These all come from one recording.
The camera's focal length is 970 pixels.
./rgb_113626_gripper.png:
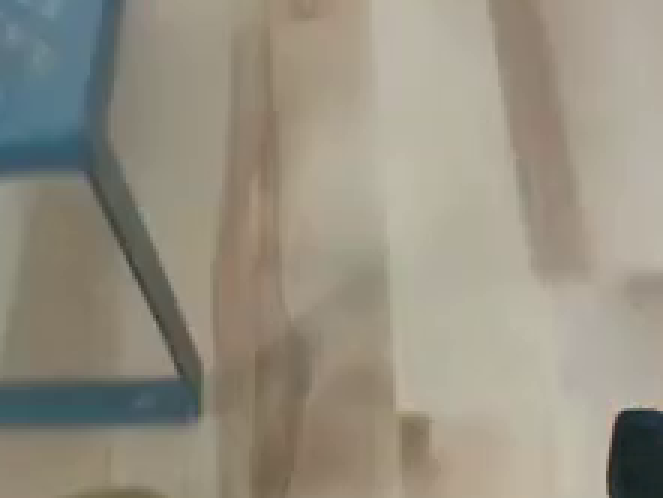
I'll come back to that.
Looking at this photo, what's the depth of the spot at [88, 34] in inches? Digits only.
8.0
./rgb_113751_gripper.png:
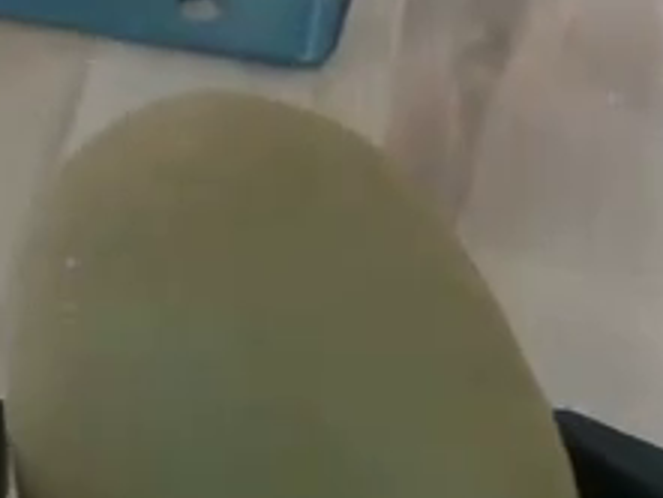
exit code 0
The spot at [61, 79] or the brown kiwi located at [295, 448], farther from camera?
spot at [61, 79]
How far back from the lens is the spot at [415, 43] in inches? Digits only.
5.9
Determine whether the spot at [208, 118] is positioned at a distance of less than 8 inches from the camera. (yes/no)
Yes.
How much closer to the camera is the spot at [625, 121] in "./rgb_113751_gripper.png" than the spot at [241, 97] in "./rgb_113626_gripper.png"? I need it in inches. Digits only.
8.9
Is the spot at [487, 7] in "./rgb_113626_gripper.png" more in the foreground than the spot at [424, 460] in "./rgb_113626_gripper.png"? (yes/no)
No.
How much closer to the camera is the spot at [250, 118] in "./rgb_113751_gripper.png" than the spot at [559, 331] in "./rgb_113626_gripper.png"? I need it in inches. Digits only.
8.2
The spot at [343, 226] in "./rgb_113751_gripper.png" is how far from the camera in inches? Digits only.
3.5
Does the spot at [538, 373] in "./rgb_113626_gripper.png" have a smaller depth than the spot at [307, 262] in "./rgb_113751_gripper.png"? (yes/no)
No.
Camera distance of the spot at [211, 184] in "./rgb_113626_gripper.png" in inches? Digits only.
13.8
